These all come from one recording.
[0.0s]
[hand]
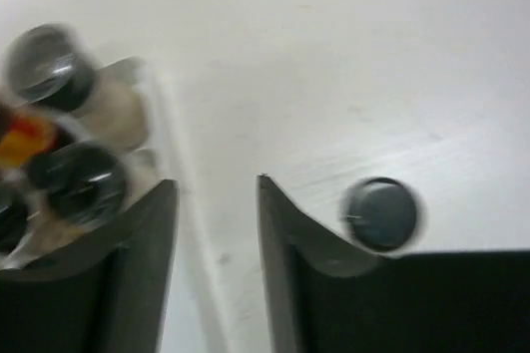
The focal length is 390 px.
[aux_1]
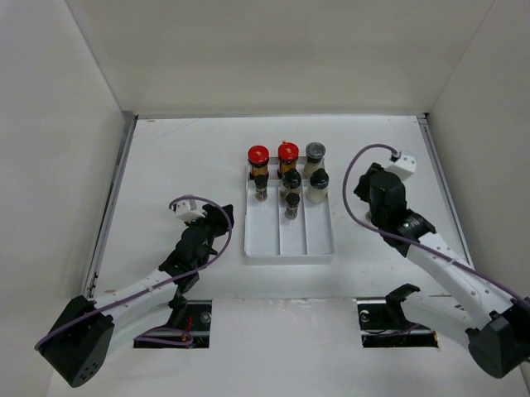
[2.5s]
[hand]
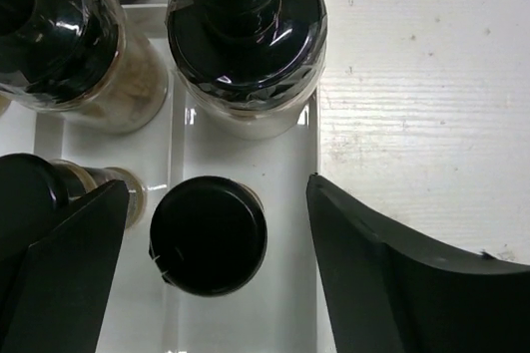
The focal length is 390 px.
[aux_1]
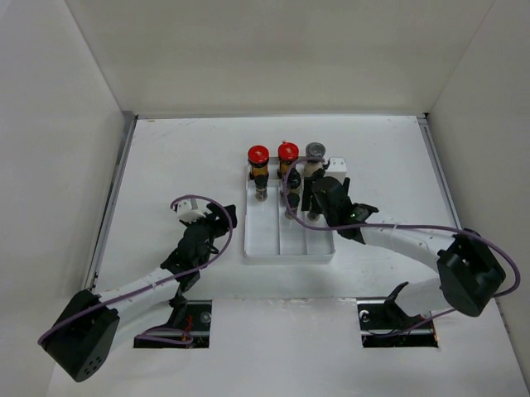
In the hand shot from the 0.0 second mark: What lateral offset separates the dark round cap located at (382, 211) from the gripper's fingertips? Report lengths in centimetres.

8.8 cm to the right

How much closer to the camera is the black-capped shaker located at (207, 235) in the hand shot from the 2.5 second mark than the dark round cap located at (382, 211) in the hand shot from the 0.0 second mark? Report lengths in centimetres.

7.9 cm

